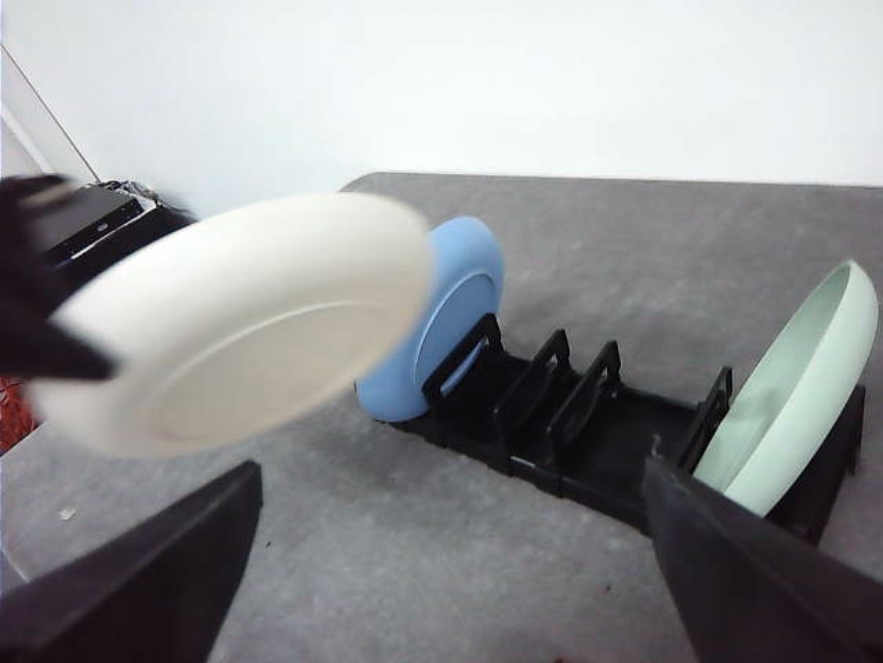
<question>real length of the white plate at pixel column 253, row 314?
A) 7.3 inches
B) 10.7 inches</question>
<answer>A)</answer>
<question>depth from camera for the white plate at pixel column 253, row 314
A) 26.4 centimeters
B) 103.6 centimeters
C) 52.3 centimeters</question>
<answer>A)</answer>
